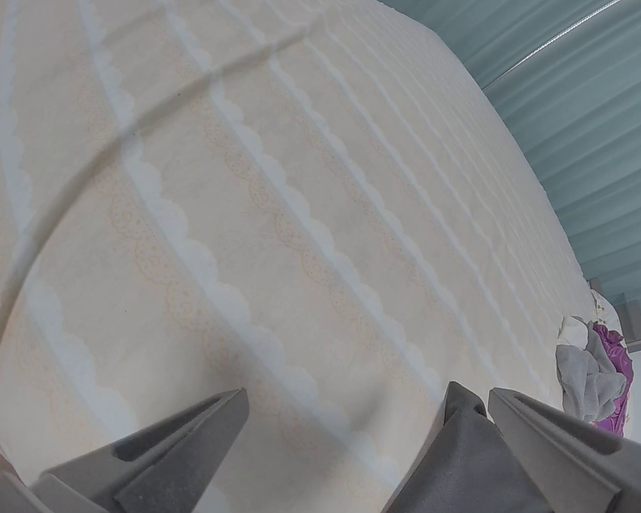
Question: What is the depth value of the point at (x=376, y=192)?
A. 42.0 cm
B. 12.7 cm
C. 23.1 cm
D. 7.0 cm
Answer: C

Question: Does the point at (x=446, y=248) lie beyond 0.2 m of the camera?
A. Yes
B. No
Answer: A

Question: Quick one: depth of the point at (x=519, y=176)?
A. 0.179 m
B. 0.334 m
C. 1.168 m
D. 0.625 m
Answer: D

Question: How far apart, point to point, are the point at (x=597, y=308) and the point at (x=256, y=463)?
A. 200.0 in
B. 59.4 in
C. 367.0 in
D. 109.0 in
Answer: B

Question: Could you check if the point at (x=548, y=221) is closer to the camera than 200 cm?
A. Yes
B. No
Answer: A

